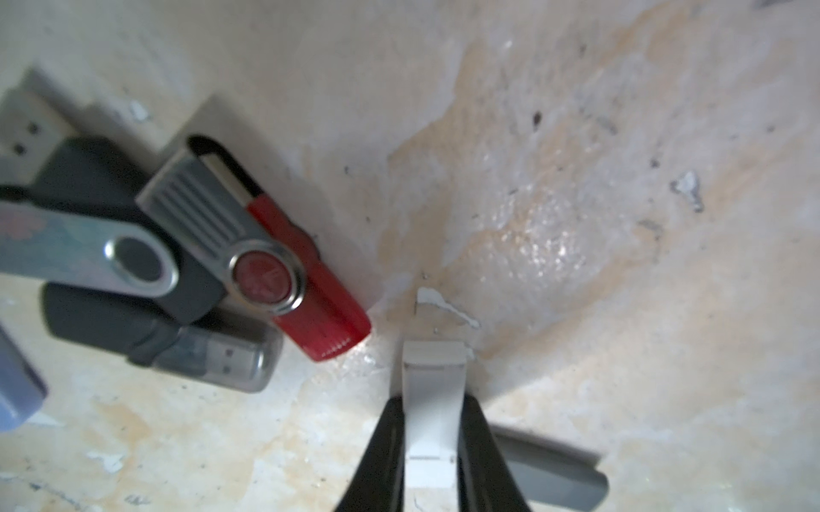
The real width of the white flash drive at [433, 376] is roughly 1.7 cm.
The maximum extent of the white flash drive at [433, 376] is roughly 4.6 cm.
The red swivel drive at [284, 261] is at a depth of 6.4 cm.
The distance separating the red swivel drive at [284, 261] and the white flash drive at [433, 376] is roughly 4.8 cm.
